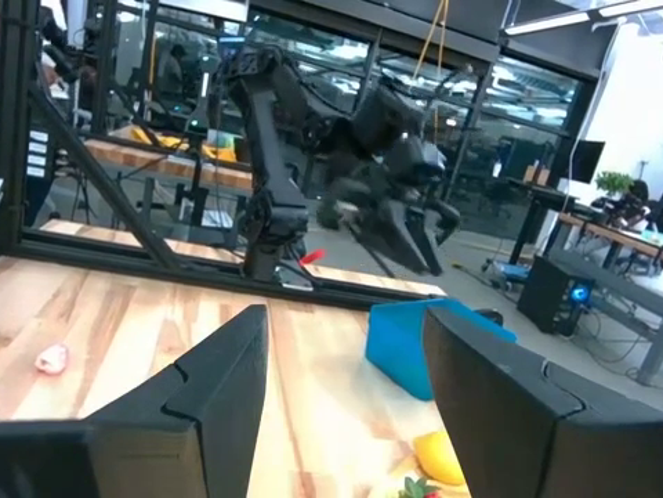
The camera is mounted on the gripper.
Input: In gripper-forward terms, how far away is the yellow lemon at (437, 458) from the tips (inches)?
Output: 8.3
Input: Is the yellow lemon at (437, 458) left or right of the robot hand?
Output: right
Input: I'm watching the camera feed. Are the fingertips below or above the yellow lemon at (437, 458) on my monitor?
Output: above
